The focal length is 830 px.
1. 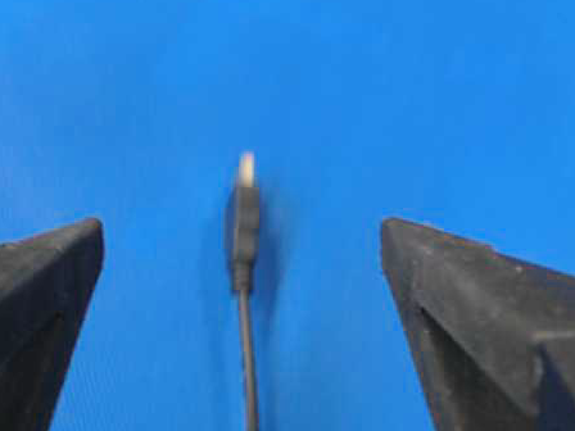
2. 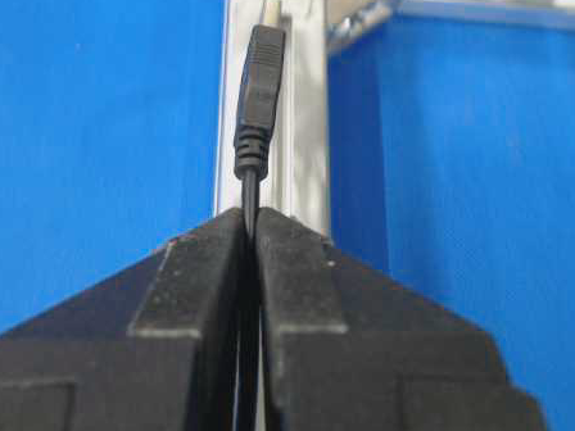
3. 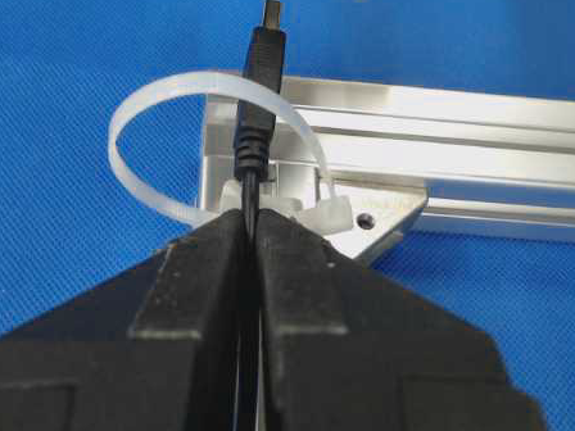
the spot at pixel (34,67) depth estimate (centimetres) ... 24.6
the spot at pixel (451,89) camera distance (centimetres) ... 26.6
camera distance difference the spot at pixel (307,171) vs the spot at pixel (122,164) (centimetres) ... 3.9
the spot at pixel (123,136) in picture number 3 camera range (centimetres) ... 23.8
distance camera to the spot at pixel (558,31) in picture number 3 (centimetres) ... 28.7
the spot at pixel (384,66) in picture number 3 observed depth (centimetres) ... 26.7
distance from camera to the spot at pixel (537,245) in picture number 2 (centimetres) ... 25.5
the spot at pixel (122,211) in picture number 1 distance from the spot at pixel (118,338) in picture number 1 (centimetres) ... 4.2
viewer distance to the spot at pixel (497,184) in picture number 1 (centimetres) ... 28.5
